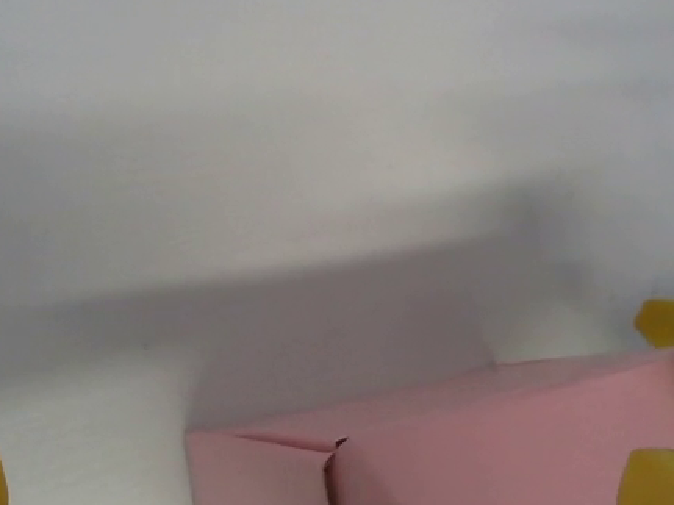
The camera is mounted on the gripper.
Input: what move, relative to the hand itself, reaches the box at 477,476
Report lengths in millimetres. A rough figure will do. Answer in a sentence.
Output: Along the gripper's own axes, the box at 477,476 is offset from the fingertips by 35 millimeters right, 28 millimeters down and 27 millimeters forward.
